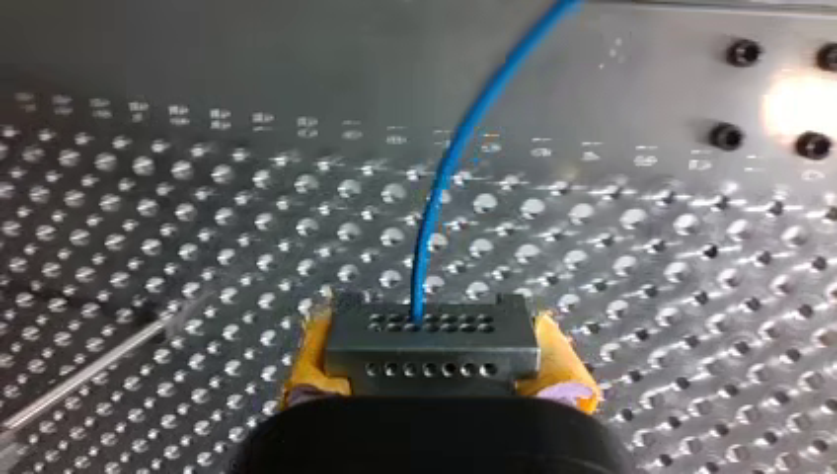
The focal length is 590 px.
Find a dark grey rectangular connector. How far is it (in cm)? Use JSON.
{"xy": [460, 354], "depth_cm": 11.3}
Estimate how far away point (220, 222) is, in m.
0.280
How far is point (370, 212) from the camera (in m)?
0.263
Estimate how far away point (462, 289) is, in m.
0.266
